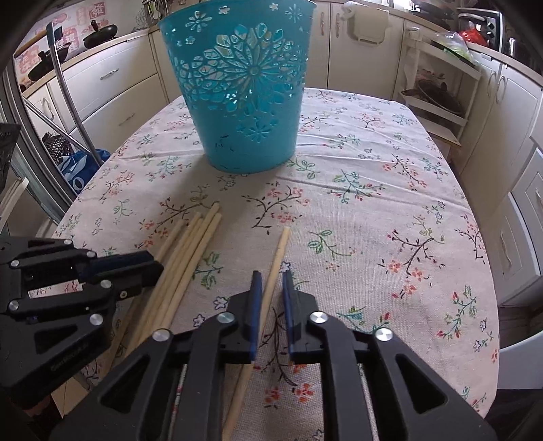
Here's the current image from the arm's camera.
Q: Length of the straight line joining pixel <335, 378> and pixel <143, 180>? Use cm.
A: 24.9cm.
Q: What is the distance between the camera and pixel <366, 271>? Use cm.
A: 13.0cm.
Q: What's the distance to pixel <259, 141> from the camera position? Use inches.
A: 6.7in.
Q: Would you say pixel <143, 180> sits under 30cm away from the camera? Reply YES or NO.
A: YES.
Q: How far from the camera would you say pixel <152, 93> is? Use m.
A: 1.030m.
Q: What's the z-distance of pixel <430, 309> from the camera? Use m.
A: 0.105m.
